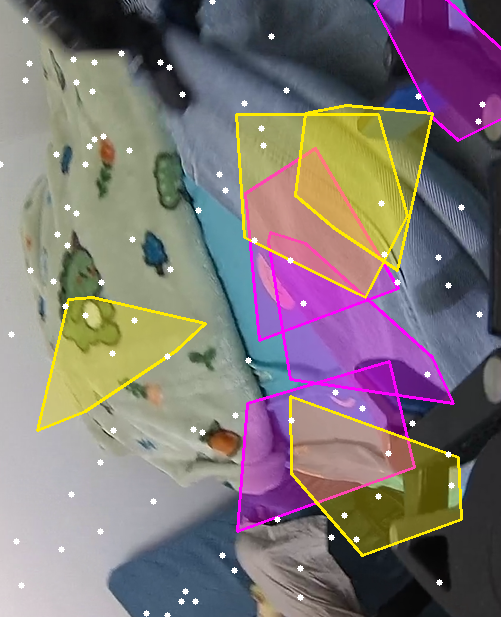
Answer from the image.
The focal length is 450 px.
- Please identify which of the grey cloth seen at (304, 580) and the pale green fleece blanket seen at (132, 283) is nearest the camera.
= pale green fleece blanket
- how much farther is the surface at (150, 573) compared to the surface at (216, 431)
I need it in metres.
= 0.389
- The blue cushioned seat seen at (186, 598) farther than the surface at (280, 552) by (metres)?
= 0.249
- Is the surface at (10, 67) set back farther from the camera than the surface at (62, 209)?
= Yes
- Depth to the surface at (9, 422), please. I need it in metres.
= 1.041
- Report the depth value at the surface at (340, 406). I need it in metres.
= 0.474
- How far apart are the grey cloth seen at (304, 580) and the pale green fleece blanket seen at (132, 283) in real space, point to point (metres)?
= 0.653
